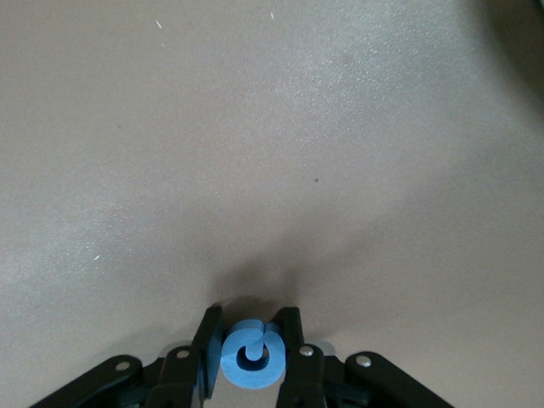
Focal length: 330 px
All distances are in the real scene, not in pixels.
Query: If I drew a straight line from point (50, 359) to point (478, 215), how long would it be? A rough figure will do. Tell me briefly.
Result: Just about 219 millimeters.
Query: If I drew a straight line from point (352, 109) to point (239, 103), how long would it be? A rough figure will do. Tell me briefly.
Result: Just about 51 millimeters.
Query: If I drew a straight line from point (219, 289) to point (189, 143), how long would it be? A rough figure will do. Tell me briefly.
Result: Just about 70 millimeters.
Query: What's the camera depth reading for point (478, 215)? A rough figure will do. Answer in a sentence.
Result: I'd say 151 millimeters.
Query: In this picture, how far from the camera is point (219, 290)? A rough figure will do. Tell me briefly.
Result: Close to 157 millimeters.
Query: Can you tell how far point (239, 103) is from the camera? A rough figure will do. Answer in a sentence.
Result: The depth is 147 millimeters.
